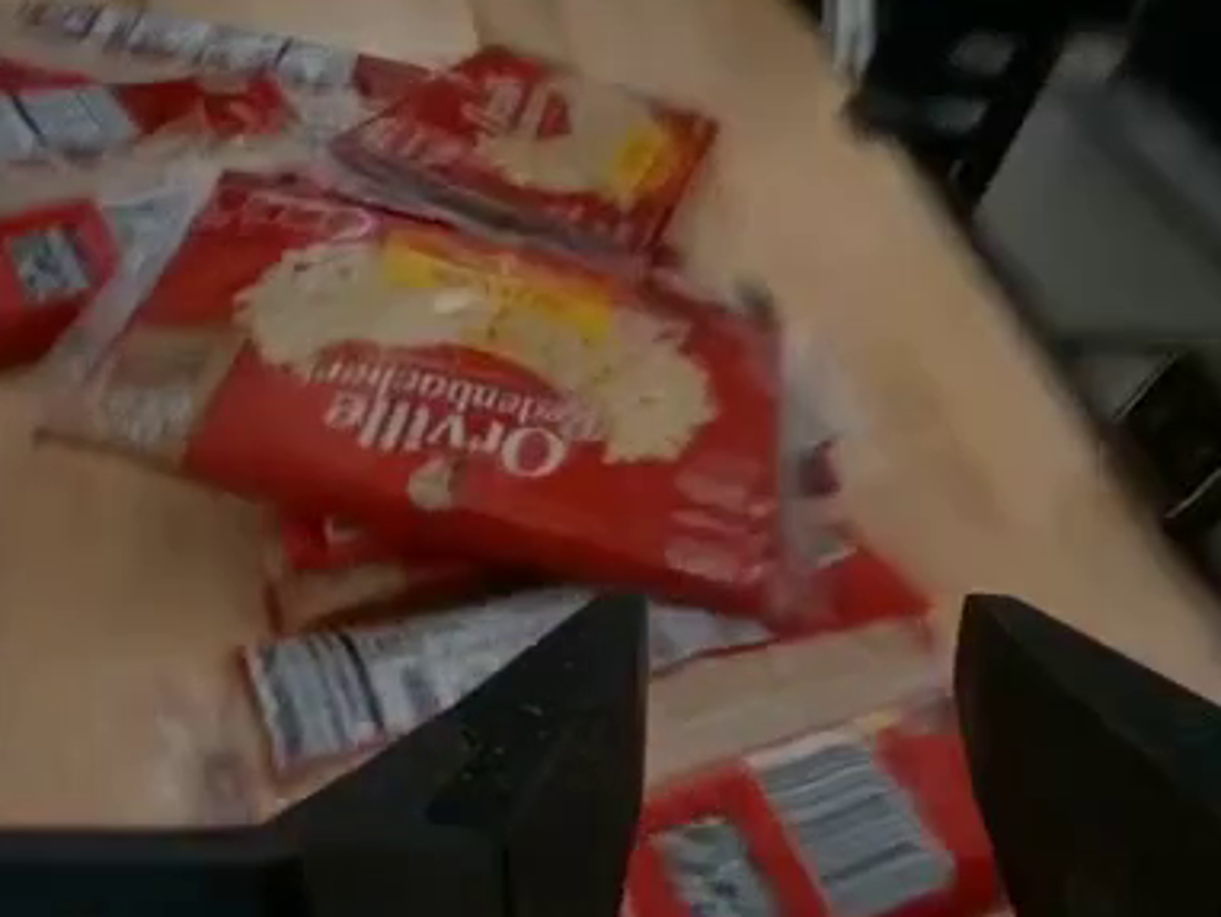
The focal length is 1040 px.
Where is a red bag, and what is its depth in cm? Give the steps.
Location: (385, 372)
Edges: (133, 316), (781, 478)
Span in pixels = √((781 - 133)² + (478 - 316)²) = 668 px
Physical span ≈ 16.8 cm
Depth = focal length · physical span / span in pixels = 1040 · 16.8 / 668 = 26.2 cm
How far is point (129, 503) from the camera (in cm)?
26.3
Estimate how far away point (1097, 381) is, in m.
0.41
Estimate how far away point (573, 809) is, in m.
0.07
